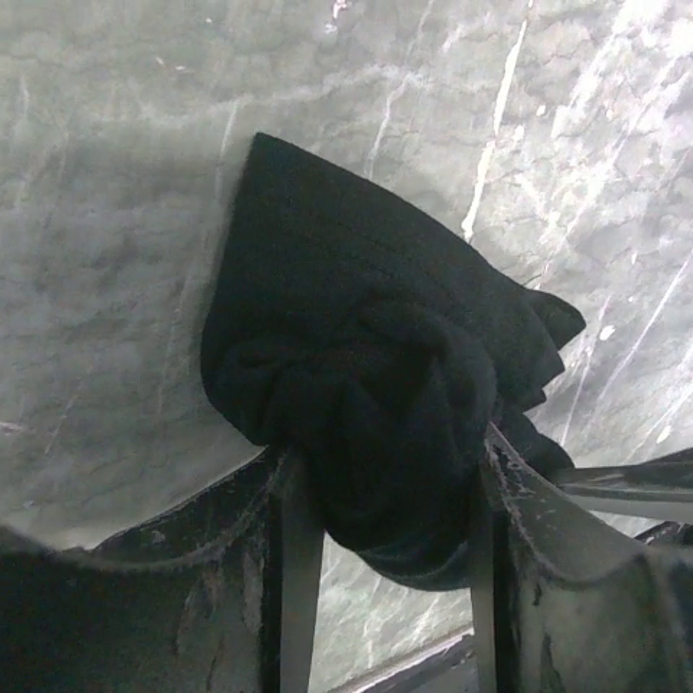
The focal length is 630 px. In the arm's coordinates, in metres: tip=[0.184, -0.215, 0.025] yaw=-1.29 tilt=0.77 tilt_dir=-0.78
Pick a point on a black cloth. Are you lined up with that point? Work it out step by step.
Black cloth: at (378, 345)
Going straight down, the gripper lands at: (355, 389)
Offset right in the image ≈ -0.005 m (measured parallel to the ground, though from here the point appears right of the landing spot)
Offset up in the image ≈ 0.023 m
Image right, in the arm's axes = (cos(yaw), sin(yaw)) = (cos(-1.29), sin(-1.29)) = (0.277, -0.961)
Image up, in the arm's axes = (-sin(yaw), cos(yaw)) = (0.961, 0.277)
Move = offset right × image right + offset up × image up = -0.005 × (0.277, -0.961) + 0.023 × (0.961, 0.277) = (0.021, 0.011) m
Target = tip + move = (0.184, -0.215) + (0.021, 0.011) = (0.205, -0.204) m
Length of the move = √(0.021² + 0.011²) = 0.024 m
Lined up (within 0.02 m)? 0.024 ≥ 0.02, so no
